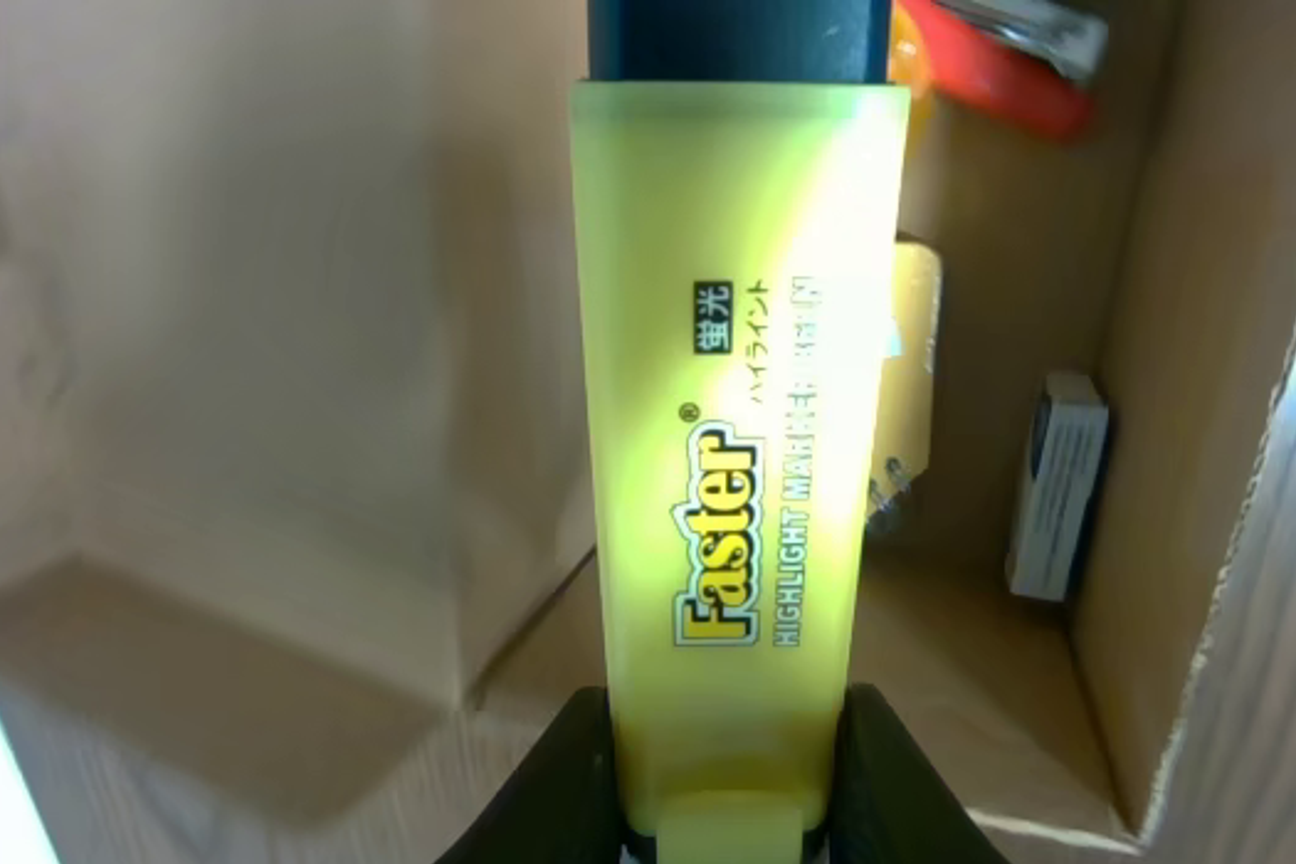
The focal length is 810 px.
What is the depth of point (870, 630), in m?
0.199
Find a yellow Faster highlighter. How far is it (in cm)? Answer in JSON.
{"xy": [704, 766], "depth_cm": 8.1}
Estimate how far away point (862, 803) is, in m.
0.070
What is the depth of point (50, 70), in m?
0.161
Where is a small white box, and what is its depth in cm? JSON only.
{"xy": [1072, 411], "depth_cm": 18.5}
